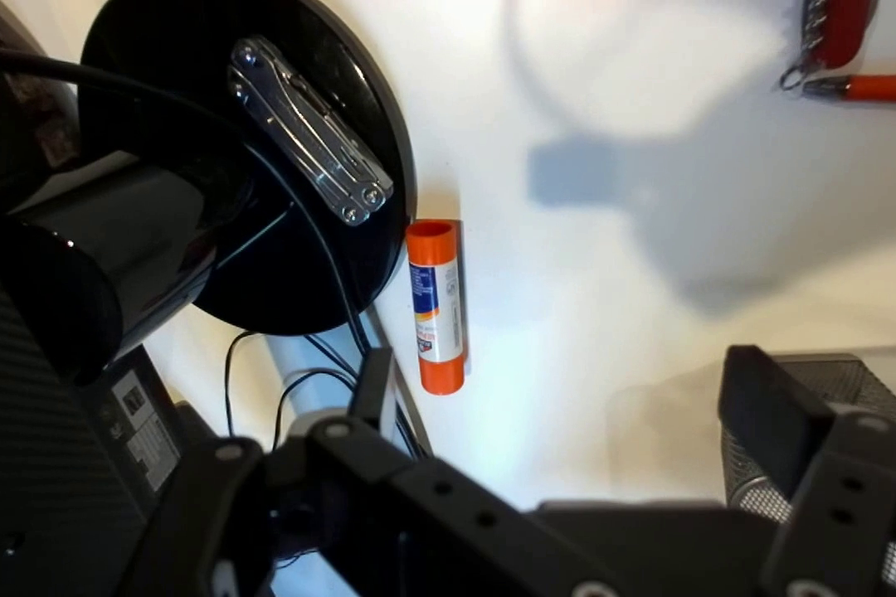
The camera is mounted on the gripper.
How long is it, the glue stick? Use a full sentence.
Answer:
The longest side of the glue stick is approximately 10.4 centimeters.
